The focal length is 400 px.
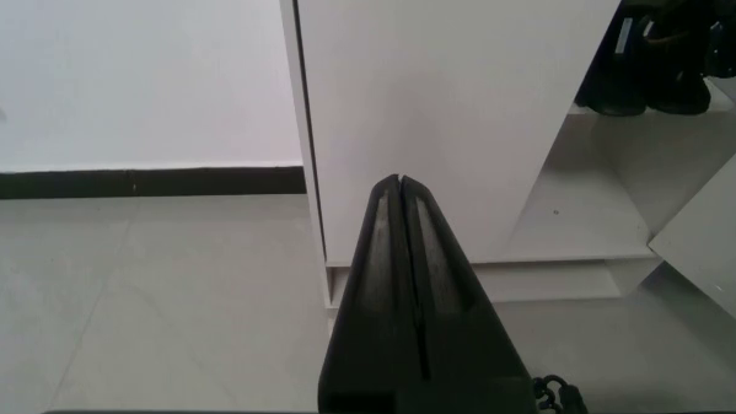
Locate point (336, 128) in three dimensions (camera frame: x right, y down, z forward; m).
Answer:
(-0.027, -0.068, 0.345)

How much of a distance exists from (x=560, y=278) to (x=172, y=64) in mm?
644

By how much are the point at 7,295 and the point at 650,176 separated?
0.916 m

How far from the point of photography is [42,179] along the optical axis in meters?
0.659

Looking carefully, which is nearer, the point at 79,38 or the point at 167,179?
the point at 79,38

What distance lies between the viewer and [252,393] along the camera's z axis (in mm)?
514

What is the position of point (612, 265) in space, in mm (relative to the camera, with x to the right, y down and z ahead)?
(377, 91, 613)

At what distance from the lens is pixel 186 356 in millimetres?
541

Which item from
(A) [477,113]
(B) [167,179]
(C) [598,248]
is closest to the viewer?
(A) [477,113]

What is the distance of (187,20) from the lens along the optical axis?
1.643ft

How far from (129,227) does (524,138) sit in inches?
24.56

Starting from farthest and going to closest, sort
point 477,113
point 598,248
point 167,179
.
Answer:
point 167,179 → point 598,248 → point 477,113

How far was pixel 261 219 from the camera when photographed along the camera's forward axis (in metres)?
0.678

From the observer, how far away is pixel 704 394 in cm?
51.9

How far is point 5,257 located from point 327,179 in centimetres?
59.5

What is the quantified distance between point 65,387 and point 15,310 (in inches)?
6.30

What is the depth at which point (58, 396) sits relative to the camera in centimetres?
50.7

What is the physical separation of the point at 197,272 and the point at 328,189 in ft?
1.099

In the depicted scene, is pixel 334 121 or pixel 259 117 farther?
pixel 259 117

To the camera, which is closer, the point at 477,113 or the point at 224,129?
the point at 477,113

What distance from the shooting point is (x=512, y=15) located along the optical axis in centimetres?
27.7

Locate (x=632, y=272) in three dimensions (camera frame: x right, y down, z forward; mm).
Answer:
(380, 93, 571)

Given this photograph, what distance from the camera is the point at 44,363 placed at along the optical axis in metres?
0.532
